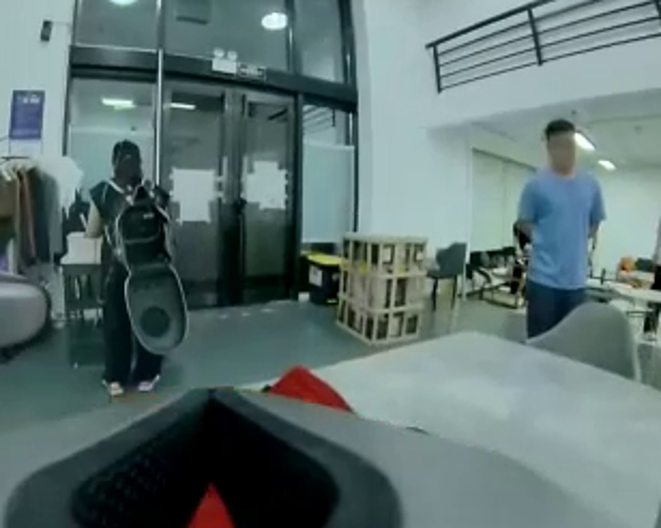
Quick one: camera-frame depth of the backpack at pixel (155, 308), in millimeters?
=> 1463 millimeters
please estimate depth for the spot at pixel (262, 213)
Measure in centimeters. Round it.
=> 349 centimeters
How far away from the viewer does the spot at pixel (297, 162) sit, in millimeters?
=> 3596 millimeters
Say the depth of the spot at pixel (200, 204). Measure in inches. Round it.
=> 120 inches
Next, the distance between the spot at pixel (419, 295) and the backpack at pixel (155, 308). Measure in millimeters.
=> 2277 millimeters
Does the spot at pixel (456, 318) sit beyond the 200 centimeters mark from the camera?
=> yep
